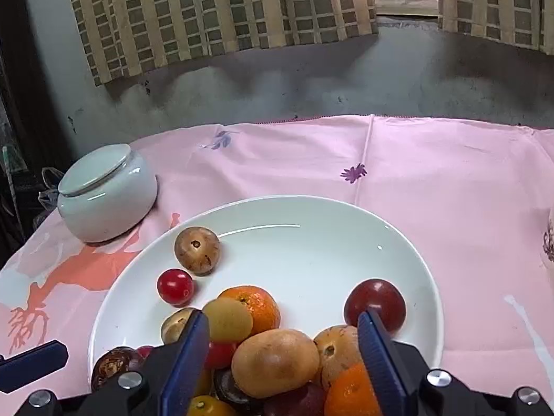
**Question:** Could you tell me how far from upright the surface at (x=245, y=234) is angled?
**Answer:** 64°.

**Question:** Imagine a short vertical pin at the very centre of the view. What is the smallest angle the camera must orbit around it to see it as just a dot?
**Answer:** 52°.

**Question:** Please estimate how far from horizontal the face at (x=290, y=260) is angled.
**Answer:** 5°.

